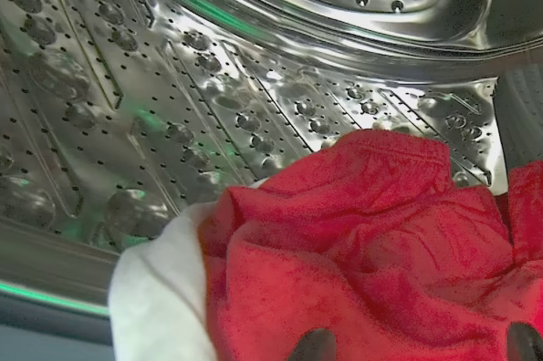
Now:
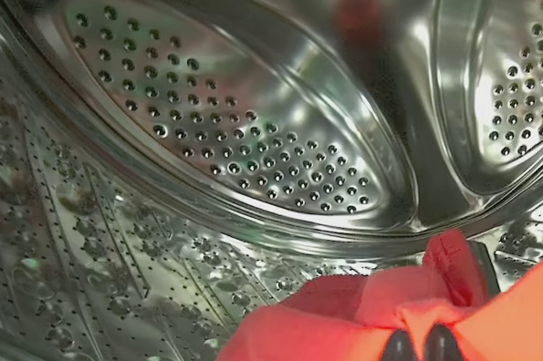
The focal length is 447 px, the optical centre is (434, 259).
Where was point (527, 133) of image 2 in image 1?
out of view
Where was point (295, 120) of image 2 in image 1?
out of view
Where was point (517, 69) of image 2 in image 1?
out of view
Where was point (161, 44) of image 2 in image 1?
out of view
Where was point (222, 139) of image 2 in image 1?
out of view
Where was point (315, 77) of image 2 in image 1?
out of view
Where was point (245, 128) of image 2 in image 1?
out of view
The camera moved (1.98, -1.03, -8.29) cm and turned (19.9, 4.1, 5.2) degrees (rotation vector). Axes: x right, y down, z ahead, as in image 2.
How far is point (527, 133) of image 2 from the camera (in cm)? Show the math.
Match in image 1: out of view, so can't triangulate
Depth by eye ≈ 41.2 cm
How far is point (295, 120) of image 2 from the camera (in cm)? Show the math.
Match in image 1: out of view, so can't triangulate
Depth by eye ≈ 36.5 cm
